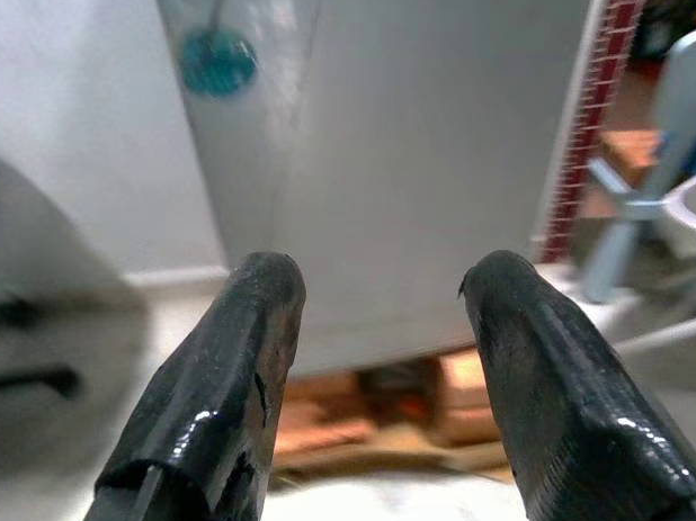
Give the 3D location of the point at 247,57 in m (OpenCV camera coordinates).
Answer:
(-0.094, -0.189, 0.414)

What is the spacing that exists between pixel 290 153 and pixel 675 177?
86.8 centimetres

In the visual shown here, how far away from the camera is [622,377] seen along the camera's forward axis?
0.060 metres

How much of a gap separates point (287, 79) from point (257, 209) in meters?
0.154

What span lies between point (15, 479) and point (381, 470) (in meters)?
0.723

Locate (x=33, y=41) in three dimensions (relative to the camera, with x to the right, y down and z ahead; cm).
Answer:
(-58.2, -40.6, 81.3)

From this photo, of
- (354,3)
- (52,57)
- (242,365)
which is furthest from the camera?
(52,57)

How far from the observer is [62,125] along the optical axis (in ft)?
2.952

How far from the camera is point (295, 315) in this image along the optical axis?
88 mm

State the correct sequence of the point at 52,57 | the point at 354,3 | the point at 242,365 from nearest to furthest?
the point at 242,365 < the point at 354,3 < the point at 52,57

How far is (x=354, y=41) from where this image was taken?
42.4 centimetres

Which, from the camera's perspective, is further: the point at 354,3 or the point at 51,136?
the point at 51,136

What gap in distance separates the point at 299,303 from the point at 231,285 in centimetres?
1.9

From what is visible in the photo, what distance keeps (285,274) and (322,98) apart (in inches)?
15.90

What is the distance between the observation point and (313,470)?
0.842 meters

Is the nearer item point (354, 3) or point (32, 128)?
point (354, 3)

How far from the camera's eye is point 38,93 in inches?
33.96

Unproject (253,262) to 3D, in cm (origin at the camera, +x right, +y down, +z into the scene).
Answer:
(-1.8, 0.0, 8.6)

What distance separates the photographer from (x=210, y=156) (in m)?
0.471

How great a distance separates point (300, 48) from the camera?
418 mm

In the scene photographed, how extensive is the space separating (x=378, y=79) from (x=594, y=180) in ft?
2.939

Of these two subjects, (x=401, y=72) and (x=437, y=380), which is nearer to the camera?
(x=401, y=72)

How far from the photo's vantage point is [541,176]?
587 millimetres
